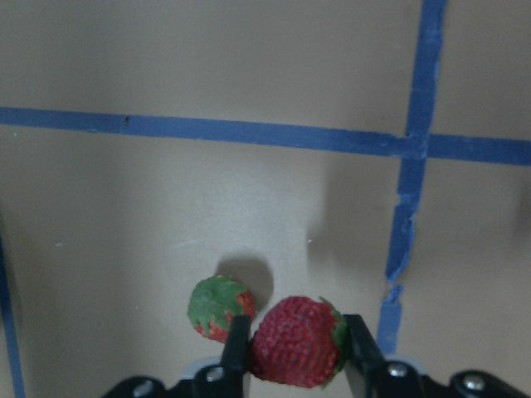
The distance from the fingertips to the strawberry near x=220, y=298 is 3.9 cm.
